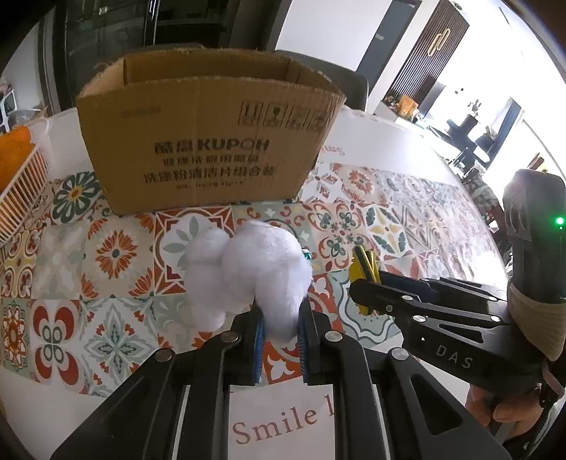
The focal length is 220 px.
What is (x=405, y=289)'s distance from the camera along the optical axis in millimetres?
144

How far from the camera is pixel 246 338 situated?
0.262 feet

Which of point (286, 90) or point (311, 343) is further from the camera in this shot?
point (286, 90)

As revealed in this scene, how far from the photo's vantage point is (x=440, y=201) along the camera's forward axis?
44.1cm

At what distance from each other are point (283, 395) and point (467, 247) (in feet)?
1.728

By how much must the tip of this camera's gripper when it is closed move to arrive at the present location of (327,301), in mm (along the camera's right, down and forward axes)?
(52, 32, 97)

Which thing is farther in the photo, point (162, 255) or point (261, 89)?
point (162, 255)

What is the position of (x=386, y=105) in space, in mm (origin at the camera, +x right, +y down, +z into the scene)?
(1291, -1637, 2039)

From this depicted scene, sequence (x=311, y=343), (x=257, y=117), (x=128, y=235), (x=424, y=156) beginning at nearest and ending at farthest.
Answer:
1. (x=311, y=343)
2. (x=257, y=117)
3. (x=128, y=235)
4. (x=424, y=156)

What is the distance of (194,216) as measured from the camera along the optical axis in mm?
235

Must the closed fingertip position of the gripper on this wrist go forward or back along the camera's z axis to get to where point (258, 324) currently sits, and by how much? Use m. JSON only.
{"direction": "back", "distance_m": 0.043}

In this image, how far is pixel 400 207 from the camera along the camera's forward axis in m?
0.360

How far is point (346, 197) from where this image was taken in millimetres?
325

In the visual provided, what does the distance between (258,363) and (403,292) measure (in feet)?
0.338

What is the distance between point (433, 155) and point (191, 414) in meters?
0.911

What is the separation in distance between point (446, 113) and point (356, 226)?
3683 mm

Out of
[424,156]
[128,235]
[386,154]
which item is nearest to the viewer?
[128,235]

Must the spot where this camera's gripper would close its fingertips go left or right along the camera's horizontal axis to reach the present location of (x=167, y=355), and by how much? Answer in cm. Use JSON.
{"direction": "left", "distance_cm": 4.2}

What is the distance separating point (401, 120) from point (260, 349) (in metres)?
2.786

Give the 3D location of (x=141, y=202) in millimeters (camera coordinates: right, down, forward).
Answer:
(-151, -41, 199)

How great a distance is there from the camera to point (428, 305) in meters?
0.101

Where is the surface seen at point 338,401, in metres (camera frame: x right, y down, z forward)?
(0.018, 0.050, 0.052)

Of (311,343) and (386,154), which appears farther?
(386,154)

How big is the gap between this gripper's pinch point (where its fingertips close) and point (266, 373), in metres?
0.099

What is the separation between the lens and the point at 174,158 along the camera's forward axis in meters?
0.167

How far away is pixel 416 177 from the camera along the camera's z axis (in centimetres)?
45.6

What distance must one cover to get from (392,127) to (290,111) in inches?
25.41
